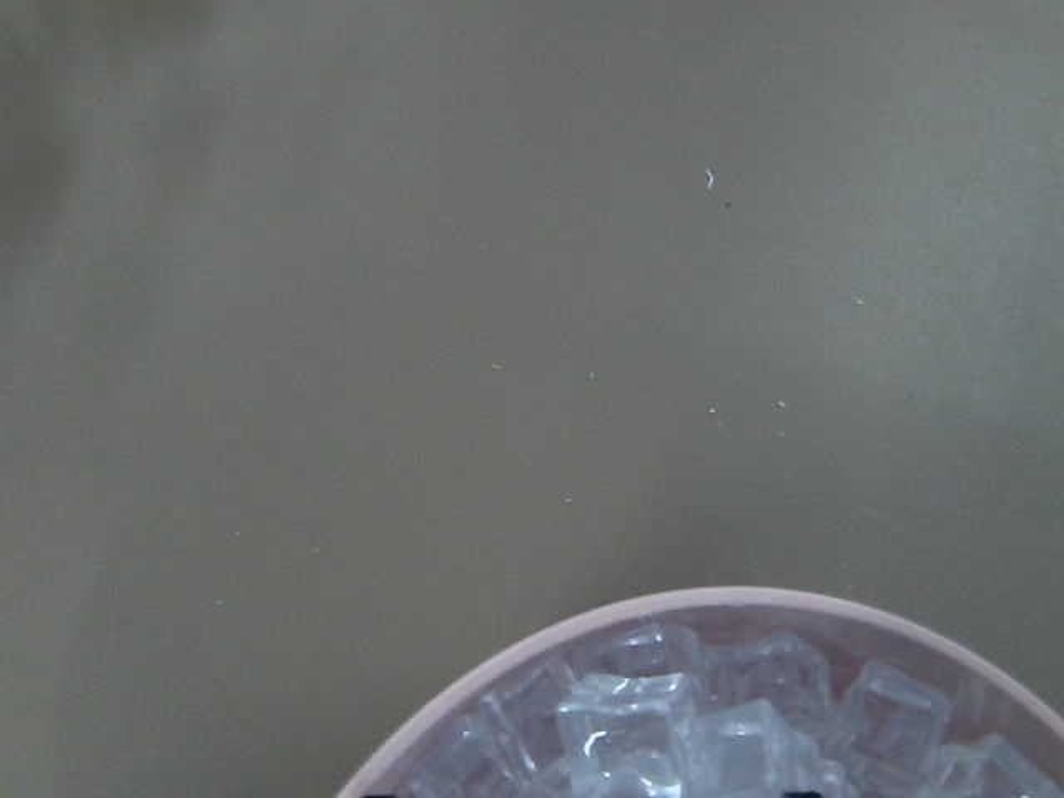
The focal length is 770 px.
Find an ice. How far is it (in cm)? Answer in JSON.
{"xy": [622, 724], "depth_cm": 16.9}
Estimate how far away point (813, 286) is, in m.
0.277
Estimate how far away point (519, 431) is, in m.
0.253
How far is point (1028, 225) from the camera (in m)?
0.295
